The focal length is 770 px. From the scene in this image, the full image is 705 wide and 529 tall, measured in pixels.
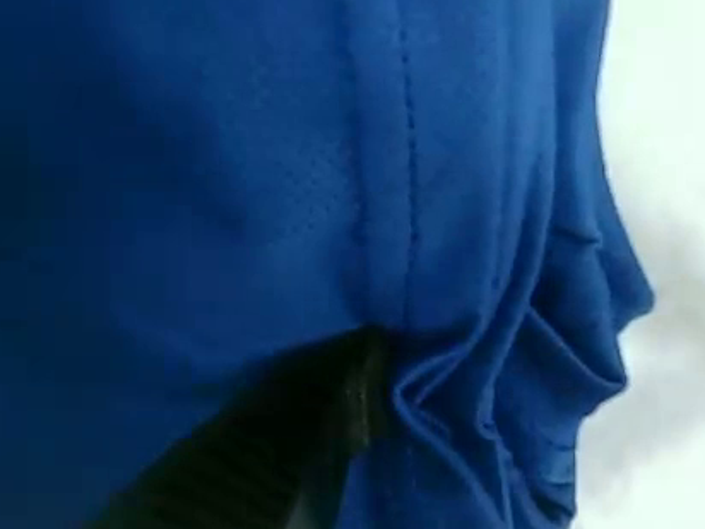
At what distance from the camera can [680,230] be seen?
103 mm

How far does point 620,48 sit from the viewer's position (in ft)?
0.30

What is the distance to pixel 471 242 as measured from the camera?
99 mm

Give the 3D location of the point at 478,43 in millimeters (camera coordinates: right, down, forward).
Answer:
(14, -25, 85)

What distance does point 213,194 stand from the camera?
0.10m

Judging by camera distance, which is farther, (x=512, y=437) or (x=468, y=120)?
(x=512, y=437)

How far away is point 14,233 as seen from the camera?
0.348 ft

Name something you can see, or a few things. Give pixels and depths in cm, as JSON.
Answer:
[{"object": "blue shirt", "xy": [207, 93], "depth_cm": 9.2}]

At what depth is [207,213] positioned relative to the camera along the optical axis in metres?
0.10

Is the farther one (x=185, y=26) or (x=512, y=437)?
(x=512, y=437)

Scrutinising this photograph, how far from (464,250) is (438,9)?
0.101 feet

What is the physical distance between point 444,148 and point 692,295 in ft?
0.14

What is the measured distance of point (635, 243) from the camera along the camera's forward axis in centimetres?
10.4

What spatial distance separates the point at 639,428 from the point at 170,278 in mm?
75

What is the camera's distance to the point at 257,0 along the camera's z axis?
0.09 metres

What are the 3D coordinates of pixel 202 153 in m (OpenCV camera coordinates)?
(-0.018, -0.014, 0.096)

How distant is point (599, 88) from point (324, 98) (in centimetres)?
3.4
